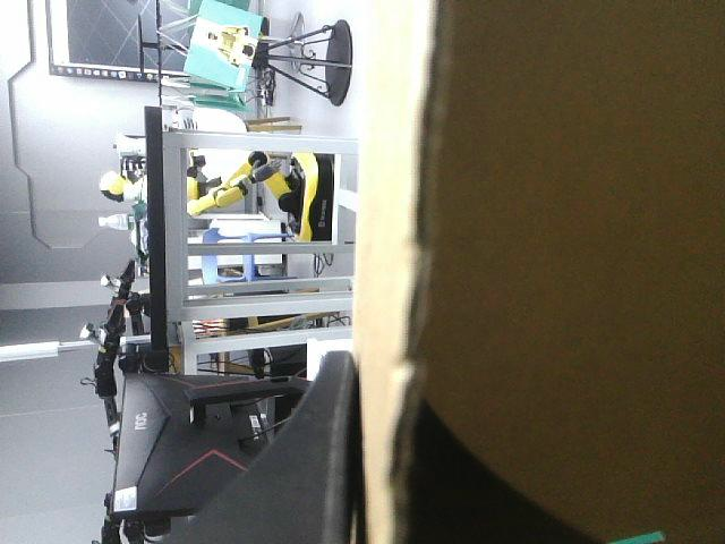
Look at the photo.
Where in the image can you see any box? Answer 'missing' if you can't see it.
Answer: (x=566, y=227)
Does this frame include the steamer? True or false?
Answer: False.
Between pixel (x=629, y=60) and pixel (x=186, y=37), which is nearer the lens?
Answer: Pixel (x=629, y=60).
